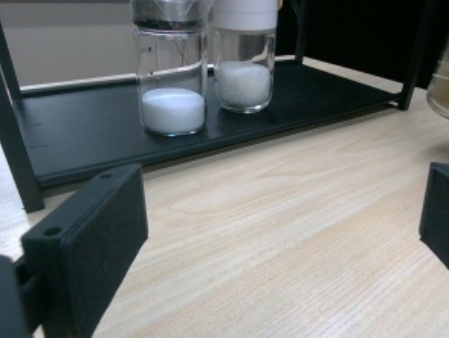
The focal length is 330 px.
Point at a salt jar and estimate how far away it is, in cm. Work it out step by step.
Location: (170, 13)
Edges: (138, 53), (205, 57)
Size in pixels = sqrt((205 - 138)^2 + (57 - 53)^2) = 67 px
Physical size ≈ 5.1 cm
Depth = focal length * physical size / size in pixels = 330 * 5.1 / 67 = 25.1 cm
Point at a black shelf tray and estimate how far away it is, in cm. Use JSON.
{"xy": [86, 136], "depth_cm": 27.1}
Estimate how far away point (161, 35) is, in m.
0.243
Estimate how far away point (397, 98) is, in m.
0.396
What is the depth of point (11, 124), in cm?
17.9
